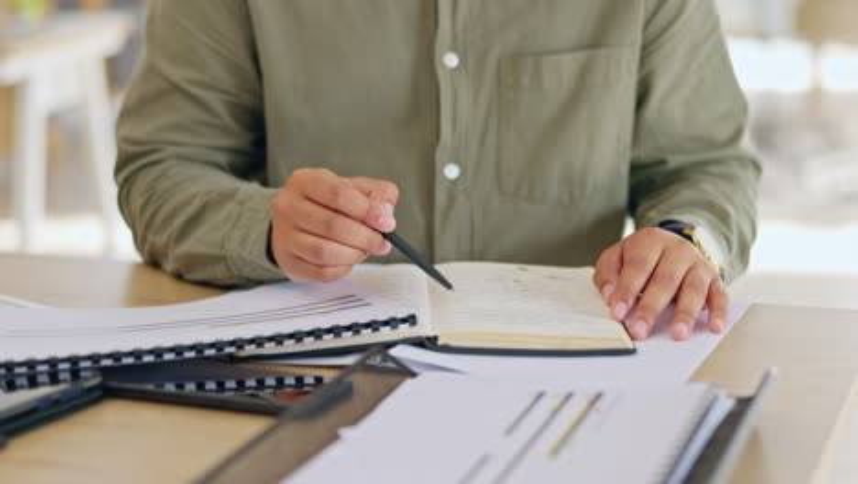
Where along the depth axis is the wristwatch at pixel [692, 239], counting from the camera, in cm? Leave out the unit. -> 140.7
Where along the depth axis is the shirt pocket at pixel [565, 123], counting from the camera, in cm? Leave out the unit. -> 163.1
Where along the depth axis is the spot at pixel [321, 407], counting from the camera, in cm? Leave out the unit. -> 105.9
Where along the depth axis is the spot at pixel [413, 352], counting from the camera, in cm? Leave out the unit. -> 120.3
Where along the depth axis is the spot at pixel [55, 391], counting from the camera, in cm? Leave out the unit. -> 115.1
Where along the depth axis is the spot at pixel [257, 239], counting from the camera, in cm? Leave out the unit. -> 138.7
